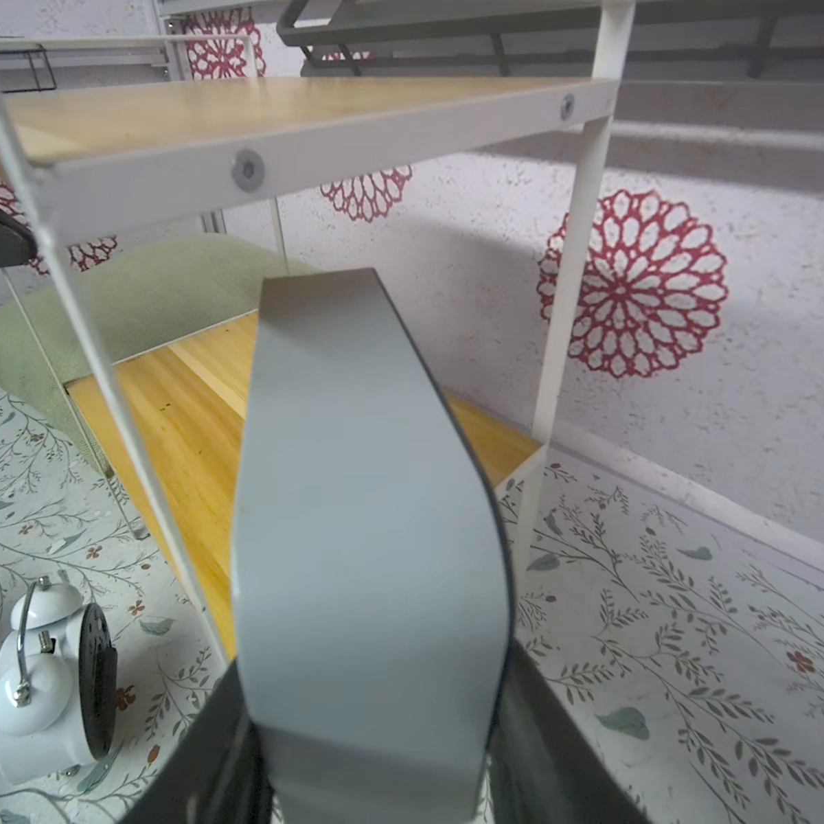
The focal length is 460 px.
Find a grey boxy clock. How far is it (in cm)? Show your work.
Pixel: (355, 499)
Edge pixels: (232, 546), (504, 546)
Apparent size = 504 − 232 = 272 px
Actual size ≈ 4.1 cm
Distance = focal length × actual size ÷ apparent size = 460 × 4.1 ÷ 272 = 6.9 cm
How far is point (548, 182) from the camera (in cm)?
45.2
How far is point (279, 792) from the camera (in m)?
0.076
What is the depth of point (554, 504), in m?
0.455
